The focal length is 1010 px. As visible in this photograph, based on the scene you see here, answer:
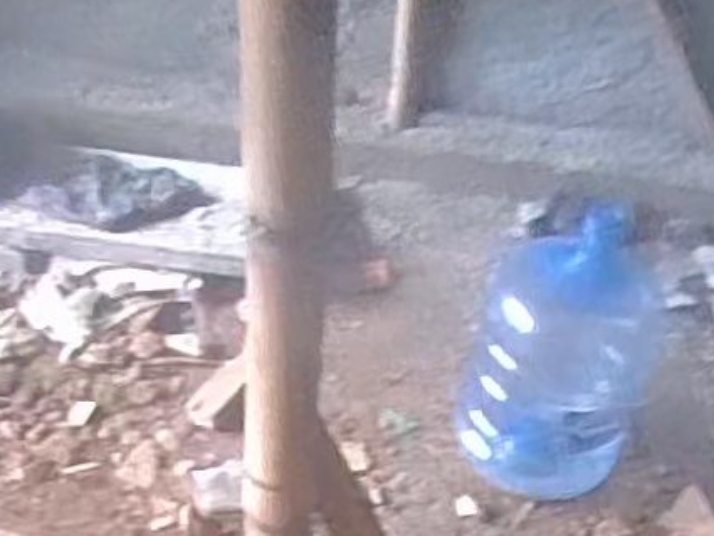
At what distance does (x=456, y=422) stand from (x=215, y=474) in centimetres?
45.5

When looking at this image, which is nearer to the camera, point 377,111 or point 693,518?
point 693,518

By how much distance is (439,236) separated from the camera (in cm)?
229.7

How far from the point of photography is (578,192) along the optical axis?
2.314 metres

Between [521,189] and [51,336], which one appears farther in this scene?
[521,189]

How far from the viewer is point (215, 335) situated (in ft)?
6.738

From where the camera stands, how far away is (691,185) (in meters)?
2.289

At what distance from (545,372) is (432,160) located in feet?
2.902

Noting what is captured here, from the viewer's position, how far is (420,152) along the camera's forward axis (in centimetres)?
232.2

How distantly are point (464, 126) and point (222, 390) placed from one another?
2.764ft

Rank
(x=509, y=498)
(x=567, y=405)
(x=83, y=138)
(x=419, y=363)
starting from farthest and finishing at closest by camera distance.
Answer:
(x=83, y=138) > (x=419, y=363) > (x=509, y=498) > (x=567, y=405)

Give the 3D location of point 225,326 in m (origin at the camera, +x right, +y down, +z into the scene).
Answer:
(-0.267, 0.120, 2.058)

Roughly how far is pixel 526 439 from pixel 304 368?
47.0cm

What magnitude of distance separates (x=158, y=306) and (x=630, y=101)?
1.120 meters

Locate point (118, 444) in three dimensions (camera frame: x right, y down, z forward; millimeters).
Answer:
(-422, 312, 1776)

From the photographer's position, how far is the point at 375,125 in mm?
2377

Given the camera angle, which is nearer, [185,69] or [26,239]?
[26,239]

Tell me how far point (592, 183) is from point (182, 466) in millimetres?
1135

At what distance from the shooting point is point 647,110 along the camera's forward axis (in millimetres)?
2263

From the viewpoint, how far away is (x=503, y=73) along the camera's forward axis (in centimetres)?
230.4

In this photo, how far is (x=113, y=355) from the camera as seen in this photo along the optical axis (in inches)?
77.74

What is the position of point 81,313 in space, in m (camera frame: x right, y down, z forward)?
(-0.565, 0.093, 2.058)

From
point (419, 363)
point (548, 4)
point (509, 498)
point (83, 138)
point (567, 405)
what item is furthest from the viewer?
point (83, 138)
